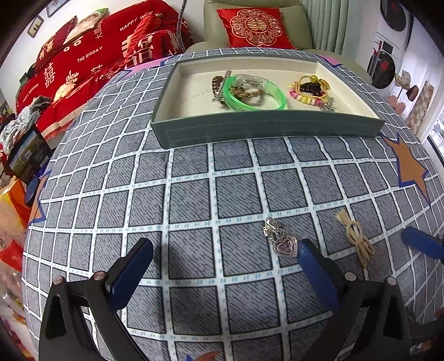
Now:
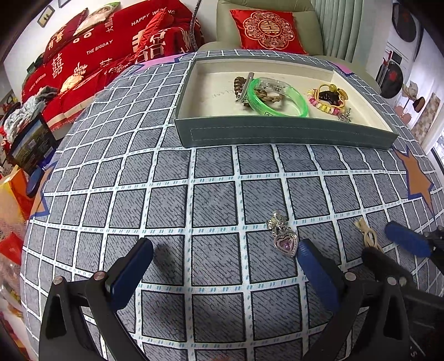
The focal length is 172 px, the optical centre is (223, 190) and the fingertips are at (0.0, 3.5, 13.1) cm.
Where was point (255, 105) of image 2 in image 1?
[230, 103]
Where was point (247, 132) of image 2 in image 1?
[222, 129]
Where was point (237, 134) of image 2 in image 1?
[212, 132]
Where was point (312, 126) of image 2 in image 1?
[290, 118]
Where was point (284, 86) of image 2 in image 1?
[262, 81]
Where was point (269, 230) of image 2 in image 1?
[243, 223]
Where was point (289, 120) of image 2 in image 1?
[265, 114]
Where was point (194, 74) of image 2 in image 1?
[176, 76]
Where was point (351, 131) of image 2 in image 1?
[332, 120]
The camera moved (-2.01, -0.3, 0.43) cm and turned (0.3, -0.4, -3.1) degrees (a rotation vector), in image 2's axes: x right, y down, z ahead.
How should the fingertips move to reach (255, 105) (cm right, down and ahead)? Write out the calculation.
In image 1: (230, 103)
Lens distortion: too large to triangulate
Depth by eye ≈ 16.3 cm
Right of the camera ≈ 3.3 cm
Down from the camera ≈ -8.9 cm
Offset = (right, down, depth) - fingertips = (3.3, -8.9, 16.3) - (0.0, 3.5, 13.1) = (3.3, -12.4, 3.2) cm
Between the fingers? no
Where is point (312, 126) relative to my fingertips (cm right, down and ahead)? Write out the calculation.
In image 1: (290, 118)
Lens distortion: too large to triangulate
Depth by eye ≈ 14.0 cm
Right of the camera ≈ 8.5 cm
Down from the camera ≈ -6.0 cm
Offset = (right, down, depth) - fingertips = (8.5, -6.0, 14.0) - (0.0, 3.5, 13.1) = (8.5, -9.5, 0.9) cm
Between the fingers? no
